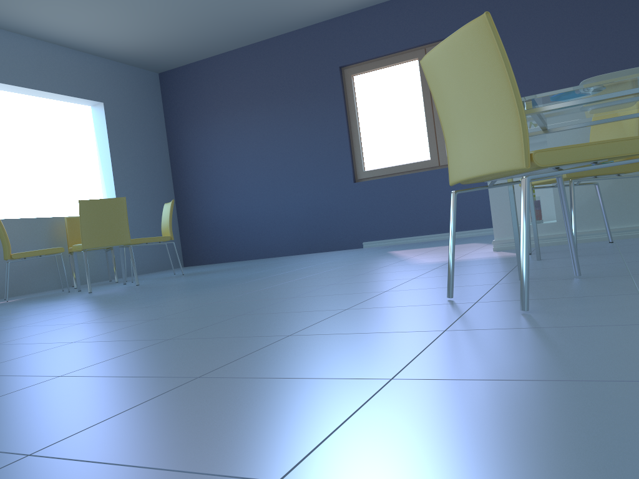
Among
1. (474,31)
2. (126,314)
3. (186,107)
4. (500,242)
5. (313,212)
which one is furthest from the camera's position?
(186,107)

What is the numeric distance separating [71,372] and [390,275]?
1573mm

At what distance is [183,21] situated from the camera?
5547 millimetres

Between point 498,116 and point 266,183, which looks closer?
point 498,116

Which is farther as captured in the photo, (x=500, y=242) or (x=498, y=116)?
(x=500, y=242)

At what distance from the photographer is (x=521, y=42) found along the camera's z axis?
203 inches

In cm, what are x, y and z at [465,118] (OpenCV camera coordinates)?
(38, -32, 146)

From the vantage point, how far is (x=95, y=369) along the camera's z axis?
4.11ft

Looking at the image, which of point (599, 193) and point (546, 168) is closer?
point (546, 168)

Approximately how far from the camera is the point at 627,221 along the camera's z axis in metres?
2.94

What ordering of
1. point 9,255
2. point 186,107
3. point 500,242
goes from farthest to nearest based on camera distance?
point 186,107
point 9,255
point 500,242

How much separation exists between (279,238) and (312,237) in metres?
0.43

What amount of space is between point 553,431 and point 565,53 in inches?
203

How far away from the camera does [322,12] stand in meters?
5.76

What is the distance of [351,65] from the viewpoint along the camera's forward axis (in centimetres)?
597

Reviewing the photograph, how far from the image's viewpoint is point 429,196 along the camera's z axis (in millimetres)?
5632

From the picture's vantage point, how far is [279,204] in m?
6.42

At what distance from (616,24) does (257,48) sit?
3.68 m

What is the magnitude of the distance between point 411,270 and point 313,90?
12.8 feet

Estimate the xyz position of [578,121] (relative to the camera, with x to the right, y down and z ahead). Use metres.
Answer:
(1.41, -0.64, 3.01)

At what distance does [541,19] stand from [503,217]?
9.21 feet

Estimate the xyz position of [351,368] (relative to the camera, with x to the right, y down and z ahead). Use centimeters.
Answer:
(6, 23, 97)

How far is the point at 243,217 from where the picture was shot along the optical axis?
665 cm
